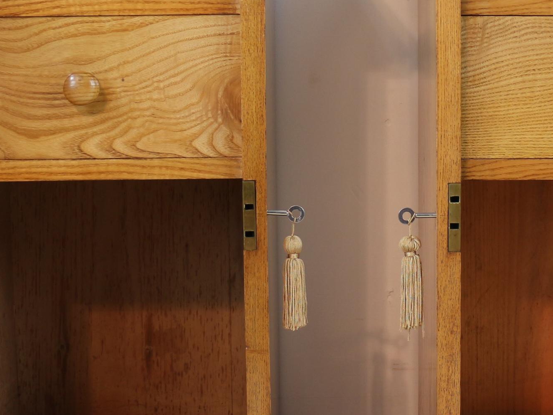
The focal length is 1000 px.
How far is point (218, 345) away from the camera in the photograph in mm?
1890

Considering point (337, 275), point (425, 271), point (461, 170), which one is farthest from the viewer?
point (337, 275)

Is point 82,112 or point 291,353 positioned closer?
point 82,112

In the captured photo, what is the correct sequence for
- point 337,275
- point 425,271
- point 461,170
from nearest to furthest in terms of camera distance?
point 461,170
point 425,271
point 337,275

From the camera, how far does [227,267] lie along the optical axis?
1.87 metres

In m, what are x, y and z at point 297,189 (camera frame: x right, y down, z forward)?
(0.04, -0.03, 1.85)

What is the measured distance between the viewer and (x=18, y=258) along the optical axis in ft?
6.20

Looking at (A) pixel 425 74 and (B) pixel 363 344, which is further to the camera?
(B) pixel 363 344

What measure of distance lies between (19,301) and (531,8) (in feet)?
3.58

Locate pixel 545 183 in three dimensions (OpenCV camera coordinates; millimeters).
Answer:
(491, -45, 1784)

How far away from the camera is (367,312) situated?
187cm

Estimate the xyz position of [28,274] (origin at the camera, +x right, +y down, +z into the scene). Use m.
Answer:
(-0.45, 0.12, 1.89)

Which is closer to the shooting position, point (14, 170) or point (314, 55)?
point (14, 170)

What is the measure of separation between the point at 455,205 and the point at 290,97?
57 centimetres

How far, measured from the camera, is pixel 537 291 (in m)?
1.82

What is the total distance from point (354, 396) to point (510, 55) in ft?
2.70

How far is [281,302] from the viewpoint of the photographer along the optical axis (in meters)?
2.02

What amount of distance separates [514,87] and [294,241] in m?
0.38

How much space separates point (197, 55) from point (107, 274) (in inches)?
26.4

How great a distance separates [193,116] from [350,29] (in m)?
0.56

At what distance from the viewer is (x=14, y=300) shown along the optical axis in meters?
1.89

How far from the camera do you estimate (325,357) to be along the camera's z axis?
189cm

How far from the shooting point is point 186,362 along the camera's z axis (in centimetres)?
190
